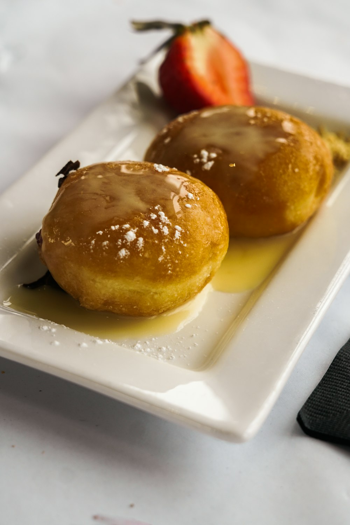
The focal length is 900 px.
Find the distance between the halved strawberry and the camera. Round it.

It's roughly 0.38 metres from the lens.

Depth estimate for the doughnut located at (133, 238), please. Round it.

About 0.28 metres.

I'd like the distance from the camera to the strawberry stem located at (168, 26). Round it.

Roughly 0.39 metres from the viewpoint.

